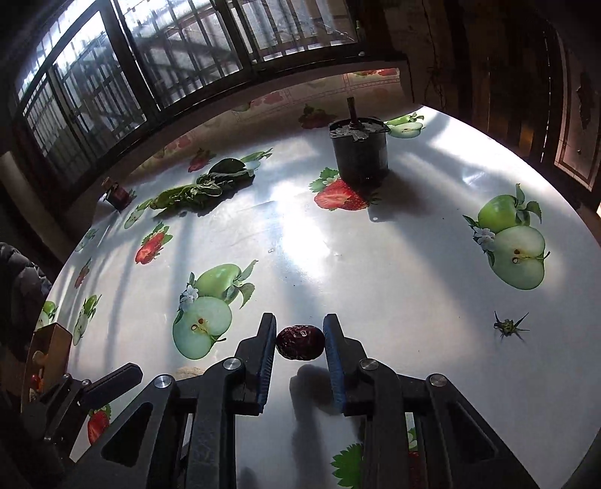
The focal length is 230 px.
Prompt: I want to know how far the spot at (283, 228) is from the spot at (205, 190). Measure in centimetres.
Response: 14.6

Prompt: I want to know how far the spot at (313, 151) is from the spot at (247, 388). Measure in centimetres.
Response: 31.8

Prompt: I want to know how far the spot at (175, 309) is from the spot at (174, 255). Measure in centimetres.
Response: 8.1

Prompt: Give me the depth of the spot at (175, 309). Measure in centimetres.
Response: 19.0

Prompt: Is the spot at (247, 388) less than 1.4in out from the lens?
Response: nope

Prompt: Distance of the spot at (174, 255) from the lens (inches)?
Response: 9.6

